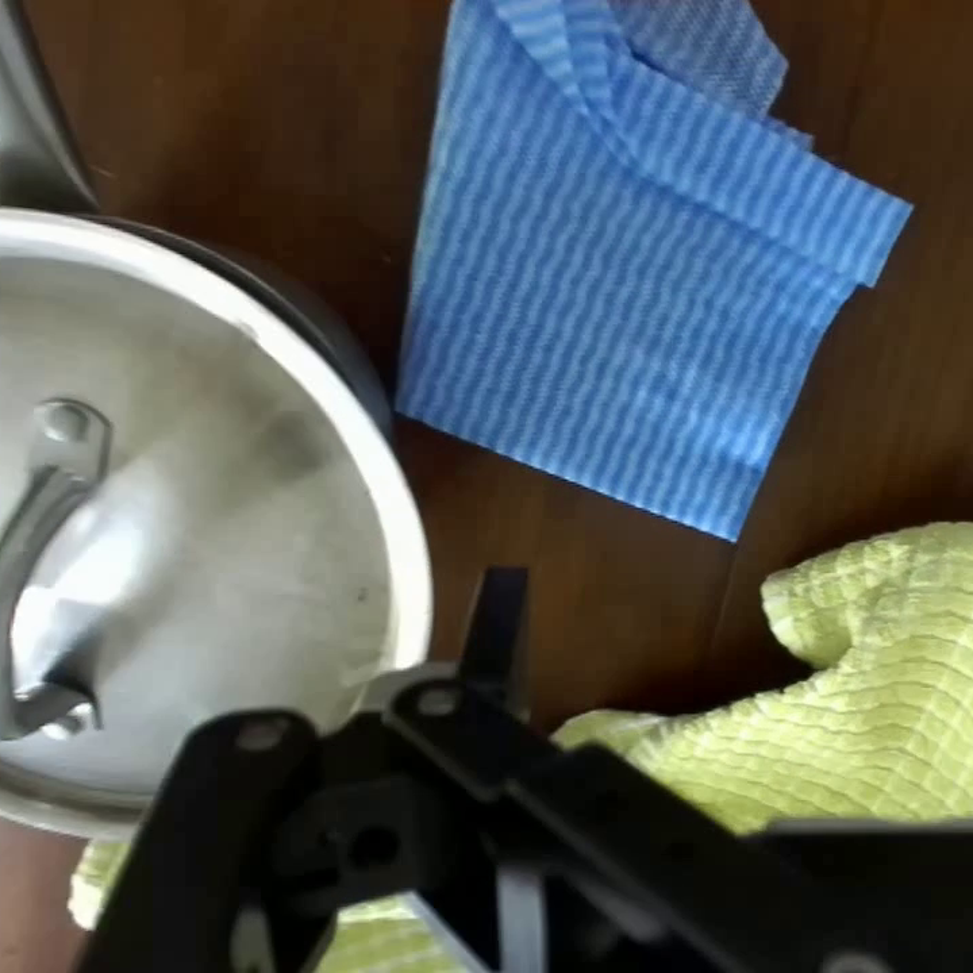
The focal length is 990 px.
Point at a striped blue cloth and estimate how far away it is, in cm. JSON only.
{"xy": [622, 283], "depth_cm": 34.4}
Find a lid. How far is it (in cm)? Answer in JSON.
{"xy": [187, 539], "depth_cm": 28.9}
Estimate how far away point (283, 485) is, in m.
0.29
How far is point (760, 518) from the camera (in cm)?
37.7
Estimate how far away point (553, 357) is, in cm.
35.0
